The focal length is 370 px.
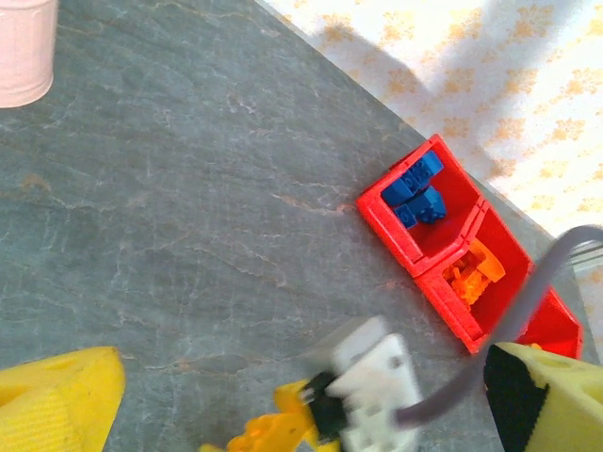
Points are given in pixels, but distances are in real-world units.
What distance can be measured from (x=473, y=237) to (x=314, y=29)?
16.04 inches

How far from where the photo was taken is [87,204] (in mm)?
297

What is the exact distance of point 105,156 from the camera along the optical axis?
1.056 ft

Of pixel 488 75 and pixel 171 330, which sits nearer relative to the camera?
pixel 171 330

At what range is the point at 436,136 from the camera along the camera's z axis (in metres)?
0.523

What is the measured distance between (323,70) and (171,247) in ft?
1.317

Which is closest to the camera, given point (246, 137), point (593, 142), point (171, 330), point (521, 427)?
point (521, 427)

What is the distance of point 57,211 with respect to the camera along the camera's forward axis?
0.927 ft

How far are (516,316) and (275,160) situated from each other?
31.9 centimetres

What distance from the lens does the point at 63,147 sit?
11.98 inches

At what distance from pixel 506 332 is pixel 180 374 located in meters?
0.228

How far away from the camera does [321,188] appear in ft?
1.520

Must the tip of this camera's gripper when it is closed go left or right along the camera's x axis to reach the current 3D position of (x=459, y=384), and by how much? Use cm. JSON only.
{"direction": "right", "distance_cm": 7.5}

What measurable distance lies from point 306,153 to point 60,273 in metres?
0.305

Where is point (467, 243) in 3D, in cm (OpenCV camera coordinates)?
(21.0, 2.0, 45.2)

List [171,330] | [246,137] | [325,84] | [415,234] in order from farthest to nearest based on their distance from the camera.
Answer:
[325,84] > [415,234] > [246,137] > [171,330]

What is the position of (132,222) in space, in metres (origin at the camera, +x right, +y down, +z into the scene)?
(-0.139, -0.004, 0.311)

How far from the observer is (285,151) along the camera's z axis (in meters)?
0.454

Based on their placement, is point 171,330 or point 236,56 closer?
point 171,330

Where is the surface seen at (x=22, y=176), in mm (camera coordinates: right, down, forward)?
(-208, -38, 278)

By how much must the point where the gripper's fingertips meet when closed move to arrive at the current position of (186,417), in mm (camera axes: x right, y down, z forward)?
(-84, 107, 180)

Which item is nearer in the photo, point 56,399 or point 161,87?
point 56,399

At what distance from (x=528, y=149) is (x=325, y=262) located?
1.742ft

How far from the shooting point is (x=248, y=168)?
0.409 metres

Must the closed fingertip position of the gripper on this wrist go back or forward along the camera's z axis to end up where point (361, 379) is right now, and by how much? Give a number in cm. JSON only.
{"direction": "forward", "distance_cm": 6.1}

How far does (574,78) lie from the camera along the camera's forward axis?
1.917ft

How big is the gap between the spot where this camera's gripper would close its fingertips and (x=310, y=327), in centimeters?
28.4
